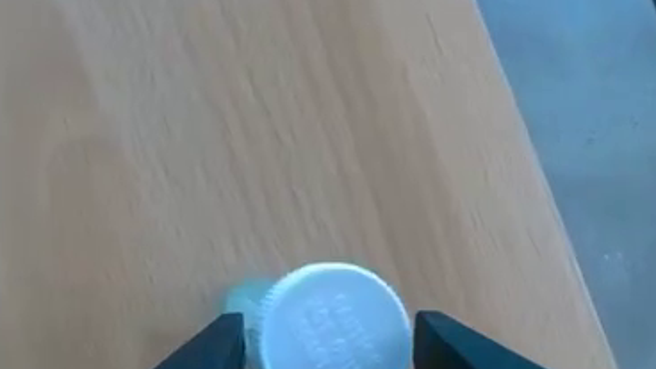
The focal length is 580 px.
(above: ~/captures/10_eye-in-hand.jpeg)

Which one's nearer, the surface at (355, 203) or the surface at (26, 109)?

the surface at (26, 109)

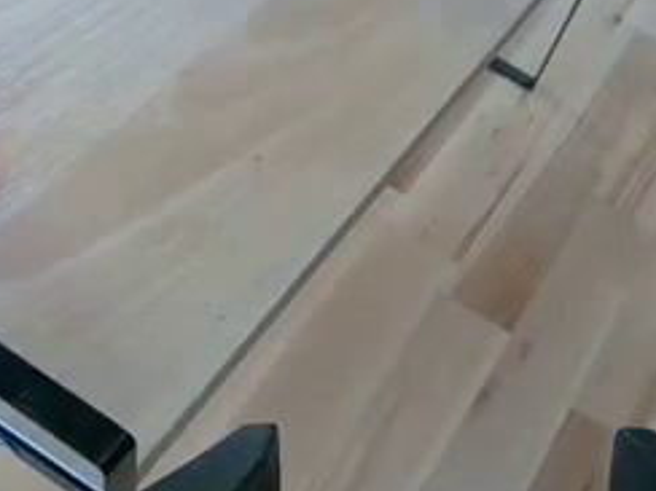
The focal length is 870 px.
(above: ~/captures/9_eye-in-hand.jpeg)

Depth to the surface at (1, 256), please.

10.3 inches

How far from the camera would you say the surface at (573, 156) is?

21.5 inches

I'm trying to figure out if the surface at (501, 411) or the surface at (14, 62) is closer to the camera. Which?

the surface at (14, 62)

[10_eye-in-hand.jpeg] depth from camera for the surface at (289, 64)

6.3 inches

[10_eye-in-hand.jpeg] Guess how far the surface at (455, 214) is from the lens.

6.7 inches

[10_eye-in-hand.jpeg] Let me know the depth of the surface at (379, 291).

4.0 inches

